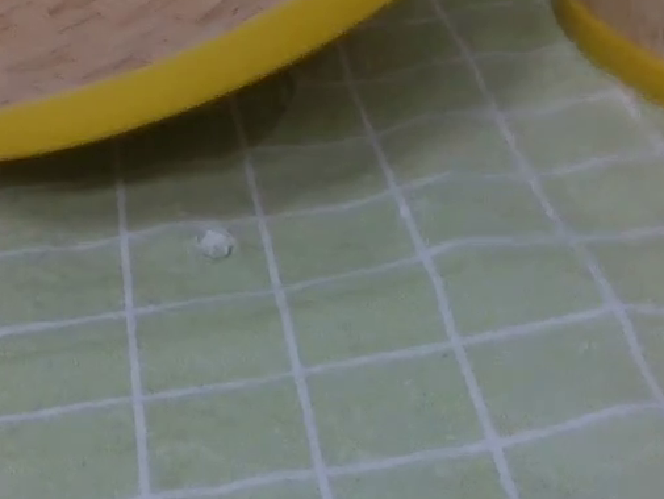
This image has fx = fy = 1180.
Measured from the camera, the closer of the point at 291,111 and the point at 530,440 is the point at 530,440.
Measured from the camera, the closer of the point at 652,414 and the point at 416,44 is the point at 652,414.
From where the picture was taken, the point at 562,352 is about 35.1 centimeters away.
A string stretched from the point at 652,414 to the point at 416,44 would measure 21.9 centimeters.
